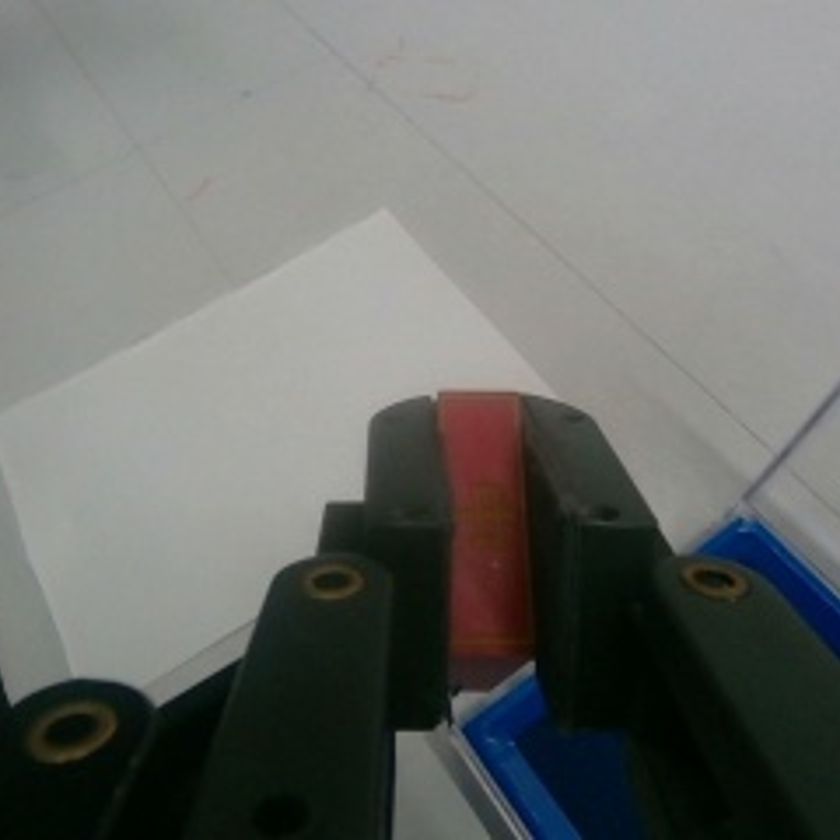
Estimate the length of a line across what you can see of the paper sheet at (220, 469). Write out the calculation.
Actual span ≈ 14.8 cm
Endpoints: (35, 569), (488, 326)
Span in pixels = √((488 - 35)² + (569 - 326)²) = 514 px
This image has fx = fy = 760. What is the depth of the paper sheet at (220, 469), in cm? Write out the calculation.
Distance from the camera = focal length · actual span / span in pixels = 760 · 14.8 / 514 = 21.9 cm
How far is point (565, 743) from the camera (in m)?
0.155
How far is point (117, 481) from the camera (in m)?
0.221
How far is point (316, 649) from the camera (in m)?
0.062
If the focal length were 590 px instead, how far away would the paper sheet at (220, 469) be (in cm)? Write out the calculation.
Distance from the camera = focal length · actual span / span in pixels = 590 · 14.8 / 514 = 17.0 cm
